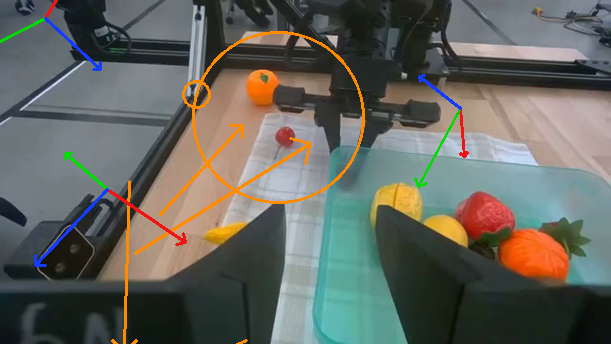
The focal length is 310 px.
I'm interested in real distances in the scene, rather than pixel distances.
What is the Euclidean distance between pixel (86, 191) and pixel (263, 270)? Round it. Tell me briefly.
Estimated: 6 ft.
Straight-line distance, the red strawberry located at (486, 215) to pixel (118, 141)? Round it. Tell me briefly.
Roughly 6 ft in a straight line.
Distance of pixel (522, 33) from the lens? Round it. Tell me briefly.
Around 10 ft.
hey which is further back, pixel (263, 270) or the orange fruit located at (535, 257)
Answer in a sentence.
The orange fruit located at (535, 257) is further away.
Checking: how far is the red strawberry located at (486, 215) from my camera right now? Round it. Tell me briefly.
Depth: 1 ft.
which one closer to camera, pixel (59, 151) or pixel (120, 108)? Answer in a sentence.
That would be pixel (59, 151).
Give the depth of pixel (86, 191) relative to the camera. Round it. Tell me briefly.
Depth: 5 ft.
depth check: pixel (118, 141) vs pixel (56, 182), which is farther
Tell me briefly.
Looks like pixel (118, 141).
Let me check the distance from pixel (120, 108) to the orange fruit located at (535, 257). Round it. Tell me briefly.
Looks like 7 ft.
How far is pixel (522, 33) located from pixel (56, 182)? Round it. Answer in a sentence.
That's roughly 13 ft.
